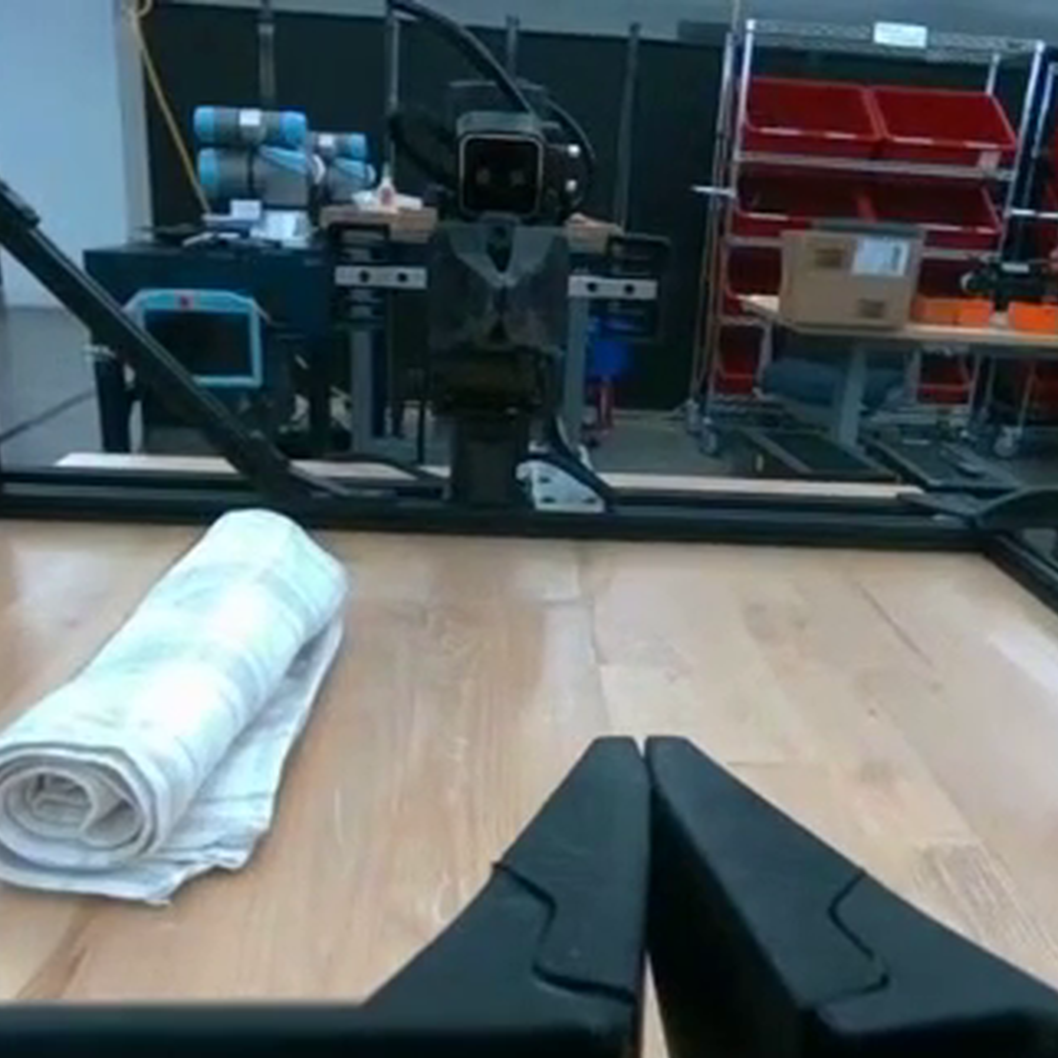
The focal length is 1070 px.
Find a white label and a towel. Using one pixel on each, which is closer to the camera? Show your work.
White label: at (882, 251), depth ≈ 280.8 cm
Towel: at (116, 793), depth ≈ 36.1 cm
Comparison: 36.1 < 280.8
Closer to the camera: towel
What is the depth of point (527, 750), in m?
0.481
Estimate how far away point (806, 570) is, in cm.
73.5
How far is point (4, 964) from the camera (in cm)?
33.7
